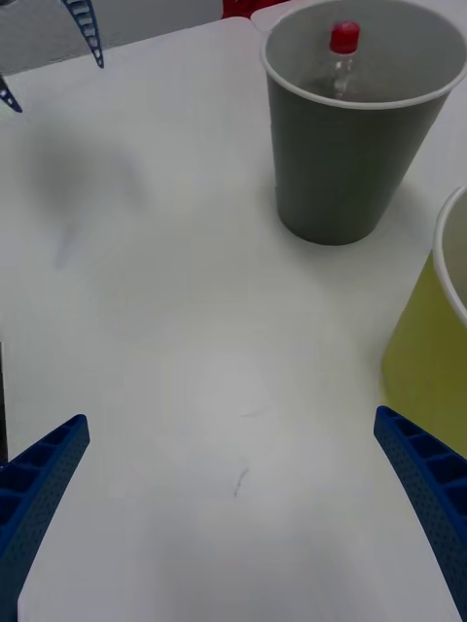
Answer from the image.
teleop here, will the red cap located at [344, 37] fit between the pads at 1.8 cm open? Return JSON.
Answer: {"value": false}
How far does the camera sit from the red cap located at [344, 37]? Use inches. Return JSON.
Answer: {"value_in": 17.6}
